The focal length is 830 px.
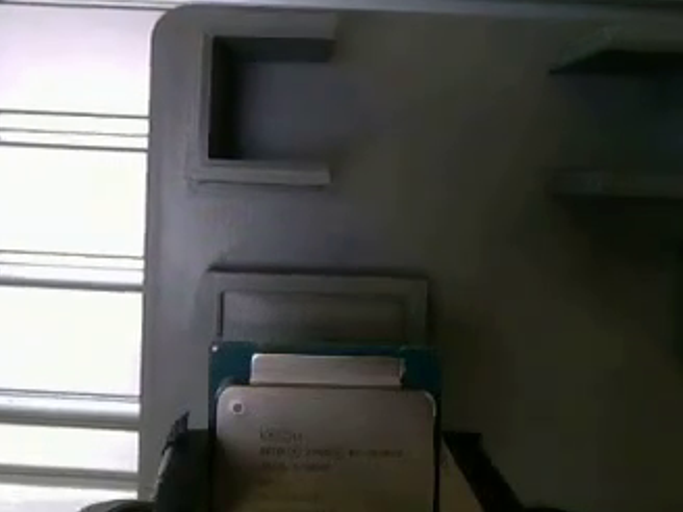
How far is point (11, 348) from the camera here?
22.8 cm

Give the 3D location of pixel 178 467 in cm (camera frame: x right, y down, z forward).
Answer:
(-2.9, 3.7, 14.5)

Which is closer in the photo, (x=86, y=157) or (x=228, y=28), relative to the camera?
(x=228, y=28)

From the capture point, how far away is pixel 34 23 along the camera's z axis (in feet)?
0.720

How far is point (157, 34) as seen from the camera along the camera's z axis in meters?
0.218

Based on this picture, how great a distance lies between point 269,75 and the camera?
0.220 m

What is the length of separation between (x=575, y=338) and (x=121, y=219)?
130 mm

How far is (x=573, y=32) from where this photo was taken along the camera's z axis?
0.742 feet

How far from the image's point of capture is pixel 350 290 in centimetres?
21.6

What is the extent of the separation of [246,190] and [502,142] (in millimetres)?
71

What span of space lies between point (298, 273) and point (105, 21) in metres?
0.088

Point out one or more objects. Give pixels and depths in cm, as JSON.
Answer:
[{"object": "cpu", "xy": [325, 456], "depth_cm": 16.0}, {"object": "grey fixture plate", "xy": [592, 327], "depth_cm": 23.4}]

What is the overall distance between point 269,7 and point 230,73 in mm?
26

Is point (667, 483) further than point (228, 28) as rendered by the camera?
Yes

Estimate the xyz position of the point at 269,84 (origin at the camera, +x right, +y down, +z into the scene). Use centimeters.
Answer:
(-2.0, -4.7, 22.0)

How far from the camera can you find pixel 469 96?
0.739 feet

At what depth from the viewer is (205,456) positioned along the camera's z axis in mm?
155

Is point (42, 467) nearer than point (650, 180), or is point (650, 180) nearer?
point (650, 180)
